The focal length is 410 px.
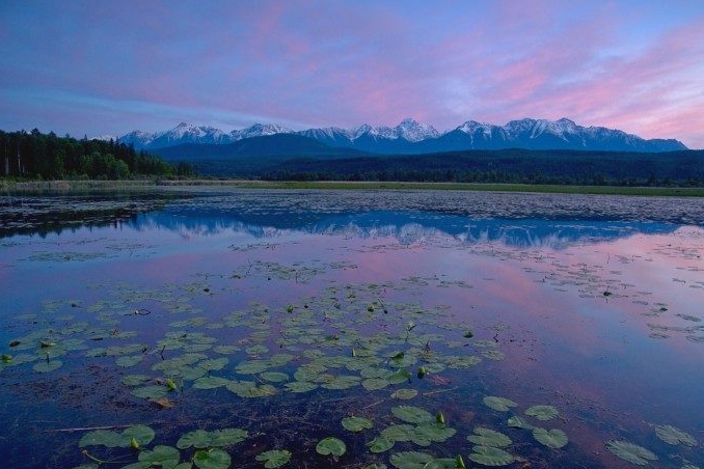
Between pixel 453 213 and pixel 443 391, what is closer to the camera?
pixel 443 391

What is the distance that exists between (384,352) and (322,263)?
752cm

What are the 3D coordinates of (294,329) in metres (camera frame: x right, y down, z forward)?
(-1.11, 1.84, 8.06)

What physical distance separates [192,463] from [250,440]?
66cm

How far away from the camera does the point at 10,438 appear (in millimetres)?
4715

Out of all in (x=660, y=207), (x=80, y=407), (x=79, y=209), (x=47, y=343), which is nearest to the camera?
(x=80, y=407)

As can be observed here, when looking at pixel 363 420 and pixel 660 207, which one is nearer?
pixel 363 420

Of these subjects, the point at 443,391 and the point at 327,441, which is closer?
the point at 327,441

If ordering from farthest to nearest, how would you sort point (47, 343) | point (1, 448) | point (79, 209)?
1. point (79, 209)
2. point (47, 343)
3. point (1, 448)

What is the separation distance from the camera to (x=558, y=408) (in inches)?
215

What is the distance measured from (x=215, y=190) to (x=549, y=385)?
6566 centimetres

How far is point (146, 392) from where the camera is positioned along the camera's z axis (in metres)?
5.71

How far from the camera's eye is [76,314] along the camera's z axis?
8836 millimetres

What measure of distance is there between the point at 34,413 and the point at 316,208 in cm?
3071

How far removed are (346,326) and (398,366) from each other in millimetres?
1968

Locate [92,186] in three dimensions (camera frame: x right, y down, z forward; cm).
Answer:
(-4525, -844, 7329)

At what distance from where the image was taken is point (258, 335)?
304 inches

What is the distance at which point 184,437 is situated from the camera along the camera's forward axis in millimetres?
4683

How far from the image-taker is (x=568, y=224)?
1031 inches

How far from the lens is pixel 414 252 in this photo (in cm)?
1655

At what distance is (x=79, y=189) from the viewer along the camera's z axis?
64286 millimetres

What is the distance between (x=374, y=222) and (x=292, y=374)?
66.3 ft

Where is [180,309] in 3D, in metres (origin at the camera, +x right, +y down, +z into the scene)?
(-3.78, 1.66, 9.19)
